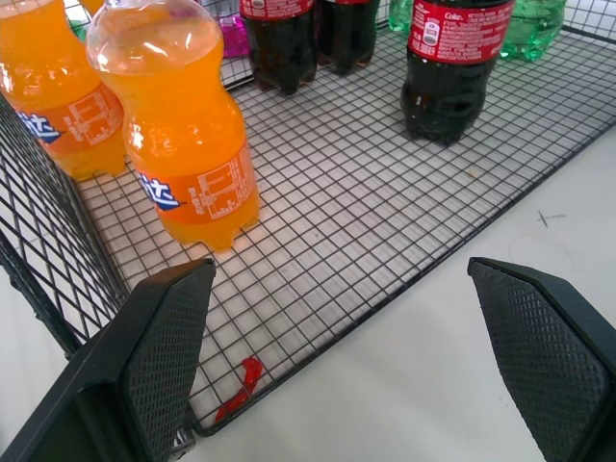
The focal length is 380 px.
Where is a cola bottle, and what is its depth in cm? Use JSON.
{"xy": [456, 38], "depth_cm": 22.8}
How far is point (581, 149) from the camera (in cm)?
27.1
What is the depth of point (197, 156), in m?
0.188
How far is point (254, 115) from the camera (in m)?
0.332
